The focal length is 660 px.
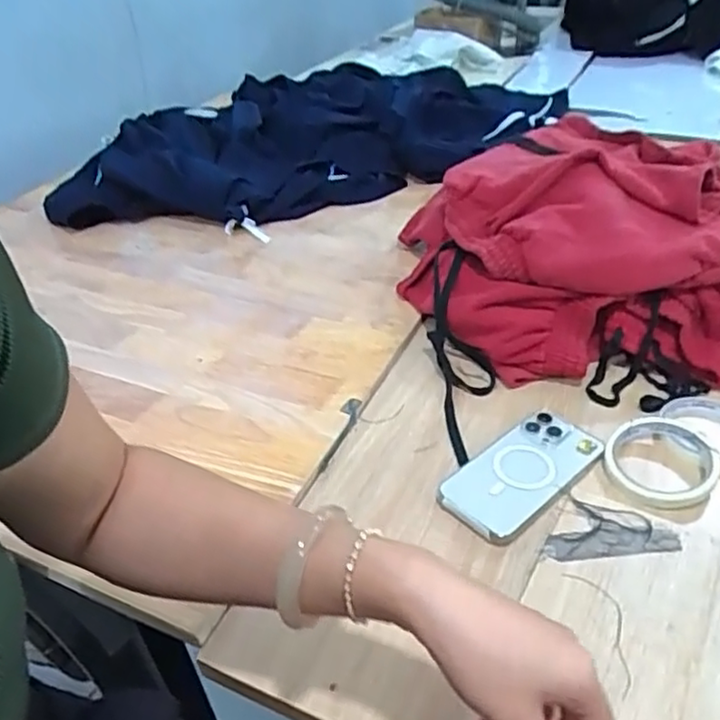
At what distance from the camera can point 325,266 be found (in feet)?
3.023

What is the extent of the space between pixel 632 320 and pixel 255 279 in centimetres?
48.4

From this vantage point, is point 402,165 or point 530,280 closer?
point 530,280

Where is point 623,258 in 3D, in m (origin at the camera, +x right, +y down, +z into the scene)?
(0.266, -0.102, 0.664)

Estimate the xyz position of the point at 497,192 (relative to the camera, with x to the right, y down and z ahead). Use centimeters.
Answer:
(15.9, -19.3, 76.0)

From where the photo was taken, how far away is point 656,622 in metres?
0.446

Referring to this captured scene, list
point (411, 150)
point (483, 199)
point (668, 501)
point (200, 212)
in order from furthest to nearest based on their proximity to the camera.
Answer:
point (411, 150) → point (200, 212) → point (483, 199) → point (668, 501)

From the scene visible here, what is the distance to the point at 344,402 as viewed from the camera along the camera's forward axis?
0.689m

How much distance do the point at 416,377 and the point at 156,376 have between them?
0.288 meters

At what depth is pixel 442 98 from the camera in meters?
1.219

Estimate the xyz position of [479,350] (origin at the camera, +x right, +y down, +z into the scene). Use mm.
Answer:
(131, -10, 723)

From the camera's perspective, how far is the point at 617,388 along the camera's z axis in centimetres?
69.7

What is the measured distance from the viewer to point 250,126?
1180 mm

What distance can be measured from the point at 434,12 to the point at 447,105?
642mm

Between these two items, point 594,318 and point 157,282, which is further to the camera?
point 157,282

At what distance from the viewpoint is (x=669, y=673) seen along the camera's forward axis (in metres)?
0.421

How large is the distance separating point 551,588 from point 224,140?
92.5 centimetres

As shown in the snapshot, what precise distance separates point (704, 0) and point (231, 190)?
1.236 m

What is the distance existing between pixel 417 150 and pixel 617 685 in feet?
2.895

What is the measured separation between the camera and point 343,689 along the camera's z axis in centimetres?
46.4

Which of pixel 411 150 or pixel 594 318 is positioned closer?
pixel 594 318

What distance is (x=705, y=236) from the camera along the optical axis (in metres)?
0.681

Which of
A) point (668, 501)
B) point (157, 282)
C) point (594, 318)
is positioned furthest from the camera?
point (157, 282)
